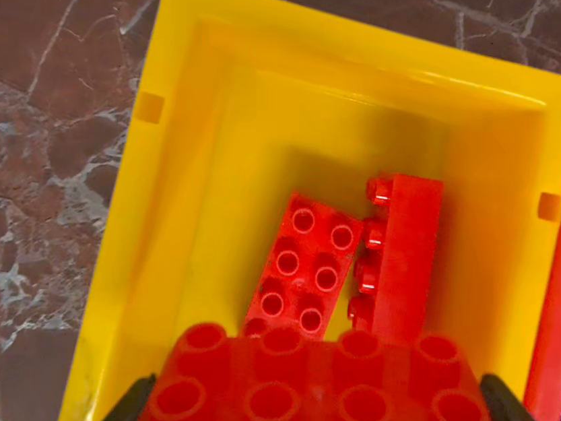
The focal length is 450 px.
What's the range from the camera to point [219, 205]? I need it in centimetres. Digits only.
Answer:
20.0
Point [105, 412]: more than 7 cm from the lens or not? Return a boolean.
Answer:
true
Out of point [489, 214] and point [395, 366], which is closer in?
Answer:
point [395, 366]
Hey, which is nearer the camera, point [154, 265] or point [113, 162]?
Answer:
point [154, 265]
